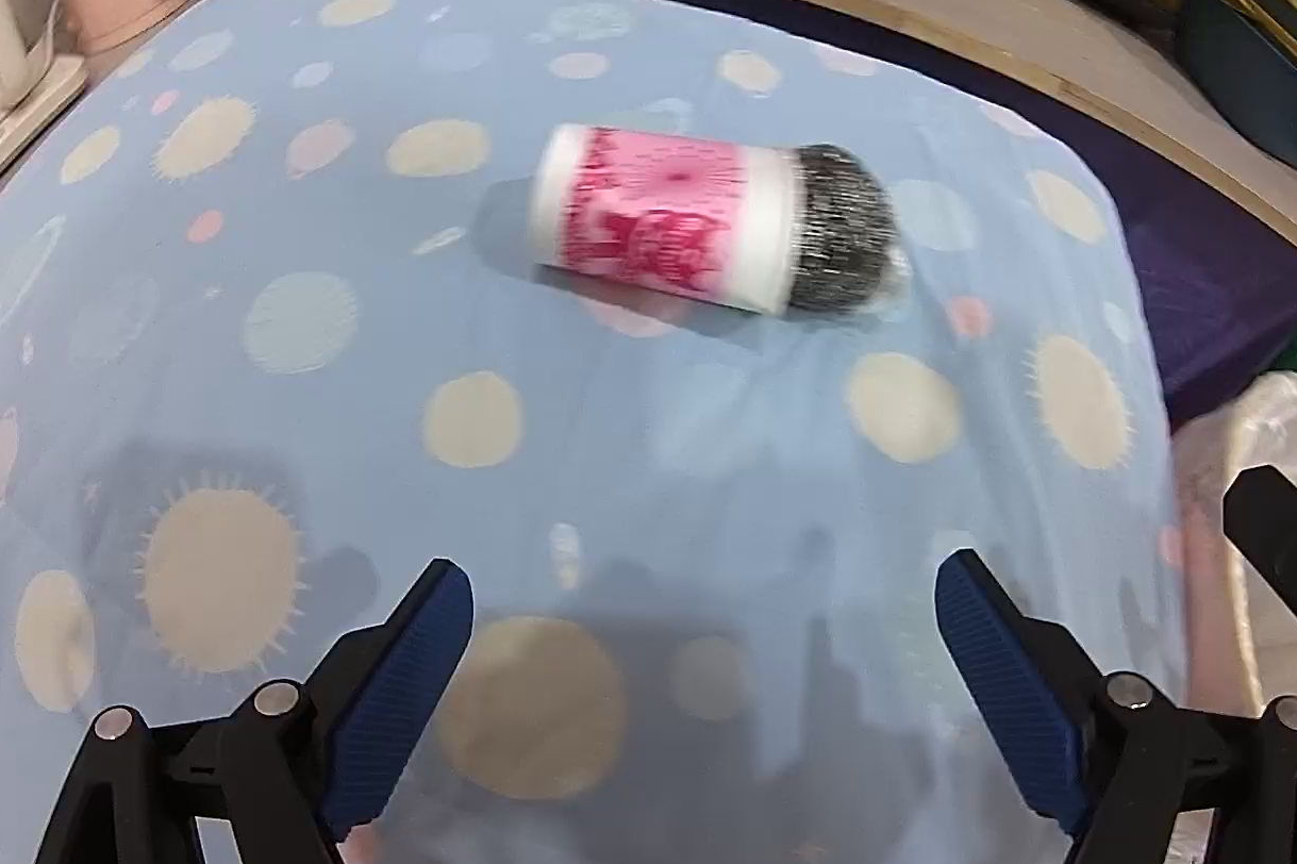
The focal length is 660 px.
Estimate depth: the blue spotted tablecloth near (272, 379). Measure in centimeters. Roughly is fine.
19

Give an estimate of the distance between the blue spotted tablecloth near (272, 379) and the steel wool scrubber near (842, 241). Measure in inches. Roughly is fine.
8

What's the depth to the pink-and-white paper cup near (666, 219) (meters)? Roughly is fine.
0.20

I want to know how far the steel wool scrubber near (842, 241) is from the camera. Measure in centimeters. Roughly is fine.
21

